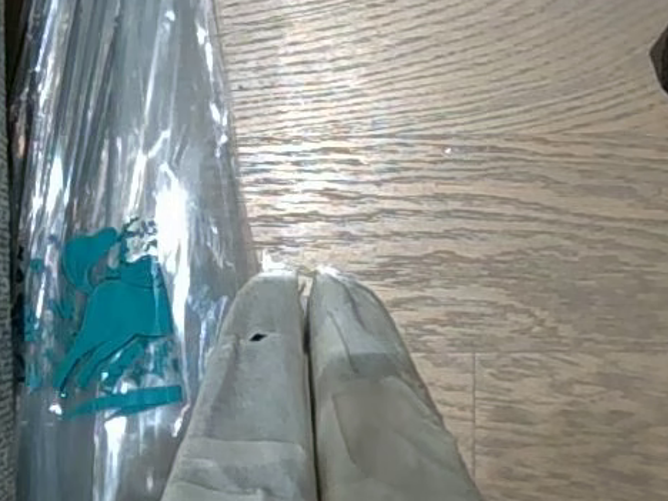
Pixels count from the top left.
Question: how far away is the point at 174,47 from the camera in this shot
[A] 0.30 m
[B] 0.53 m
Answer: B

Question: Using depth, how far is the point at 0,404 from the point at 174,47?
[A] 0.23 m
[B] 0.13 m
Answer: A

Question: Distance of the point at 0,404 from the lens?
[A] 0.41 m
[B] 0.22 m
[C] 0.11 m
[D] 0.06 m
Answer: A

Question: How far from the camera would you say the point at 286,197 is?
[A] 0.58 m
[B] 1.64 m
[C] 0.82 m
[D] 1.16 m
Answer: A

Question: Would the point at 620,356 be more than 0.9 m from the camera in this shot?
[A] No
[B] Yes
Answer: A

Question: Taking depth into account, what's the distance between the point at 460,411 and the point at 600,454?
[A] 0.03 m
[B] 0.09 m
[C] 0.02 m
[D] 0.05 m
Answer: B

Question: Depth to the point at 460,411, please.
[A] 1.24 m
[B] 0.58 m
Answer: B

